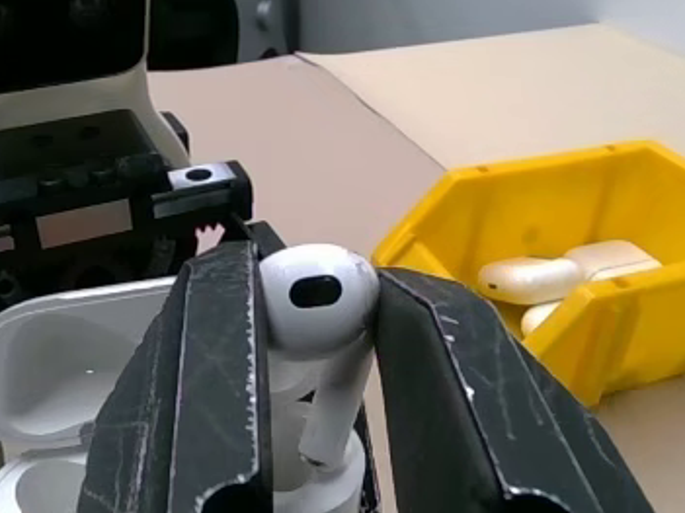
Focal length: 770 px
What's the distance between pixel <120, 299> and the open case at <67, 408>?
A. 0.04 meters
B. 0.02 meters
B.

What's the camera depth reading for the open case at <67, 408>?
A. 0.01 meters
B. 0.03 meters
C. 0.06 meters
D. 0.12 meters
D.

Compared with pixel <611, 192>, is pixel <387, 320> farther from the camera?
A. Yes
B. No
B.

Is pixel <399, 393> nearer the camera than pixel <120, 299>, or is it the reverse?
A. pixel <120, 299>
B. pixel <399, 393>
B.

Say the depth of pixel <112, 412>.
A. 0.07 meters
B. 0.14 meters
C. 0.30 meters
A.

